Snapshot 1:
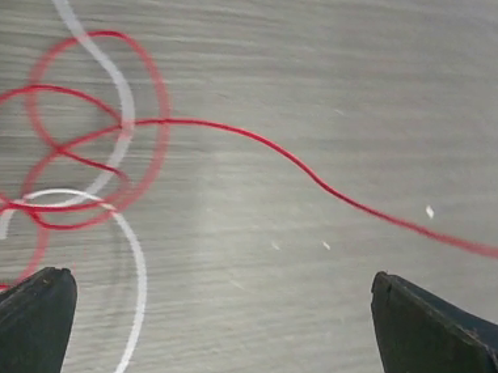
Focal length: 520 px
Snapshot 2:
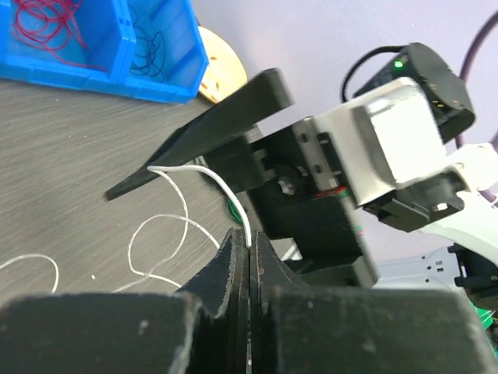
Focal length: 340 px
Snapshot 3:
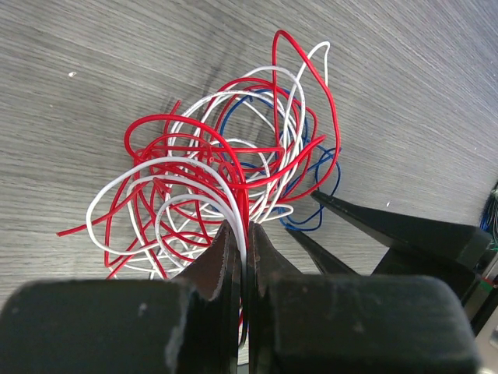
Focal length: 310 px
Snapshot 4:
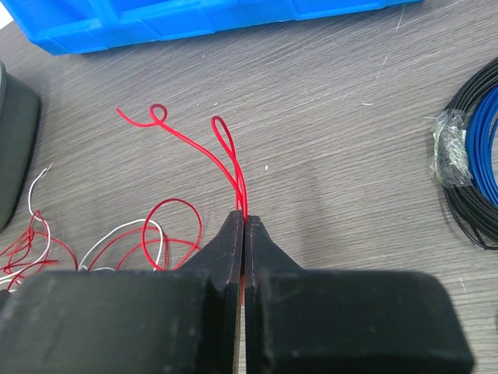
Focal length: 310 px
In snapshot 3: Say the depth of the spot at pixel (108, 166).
From where the picture was taken, the spot at pixel (108, 166) is about 0.173 m away.
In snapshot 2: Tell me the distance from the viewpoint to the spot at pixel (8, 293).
The spot at pixel (8, 293) lies at roughly 0.378 m from the camera.
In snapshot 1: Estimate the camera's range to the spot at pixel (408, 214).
Relative to the camera, the spot at pixel (408, 214) sits at a depth of 0.330 m.
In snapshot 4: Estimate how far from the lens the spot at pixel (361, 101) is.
Relative to the camera, the spot at pixel (361, 101) sits at a depth of 0.243 m.
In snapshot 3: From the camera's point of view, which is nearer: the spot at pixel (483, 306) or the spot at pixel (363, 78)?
Of the spot at pixel (483, 306) and the spot at pixel (363, 78), the camera is closer to the spot at pixel (483, 306).
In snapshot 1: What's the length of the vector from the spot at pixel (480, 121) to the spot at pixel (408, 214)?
The spot at pixel (480, 121) and the spot at pixel (408, 214) are 0.082 m apart.
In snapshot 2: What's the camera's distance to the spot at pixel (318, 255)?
Measured from the camera, the spot at pixel (318, 255) is 0.217 m away.
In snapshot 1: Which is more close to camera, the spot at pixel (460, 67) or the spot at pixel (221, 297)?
Of the spot at pixel (460, 67) and the spot at pixel (221, 297), the one in front from the camera's view is the spot at pixel (221, 297).
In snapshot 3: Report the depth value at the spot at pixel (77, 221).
Measured from the camera, the spot at pixel (77, 221) is 0.175 m away.
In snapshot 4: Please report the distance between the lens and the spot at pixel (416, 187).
The spot at pixel (416, 187) has a depth from the camera of 0.211 m.
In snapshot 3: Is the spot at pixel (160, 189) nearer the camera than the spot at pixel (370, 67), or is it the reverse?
Of the spot at pixel (160, 189) and the spot at pixel (370, 67), the one in front from the camera's view is the spot at pixel (160, 189).
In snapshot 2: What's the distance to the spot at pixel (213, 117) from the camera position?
In camera coordinates, the spot at pixel (213, 117) has a depth of 0.191 m.
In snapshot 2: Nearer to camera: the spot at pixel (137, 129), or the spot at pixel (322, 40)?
Out of the spot at pixel (137, 129) and the spot at pixel (322, 40), closest to the camera is the spot at pixel (137, 129).
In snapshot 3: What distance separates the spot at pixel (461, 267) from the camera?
By my estimate, the spot at pixel (461, 267) is 0.161 m from the camera.
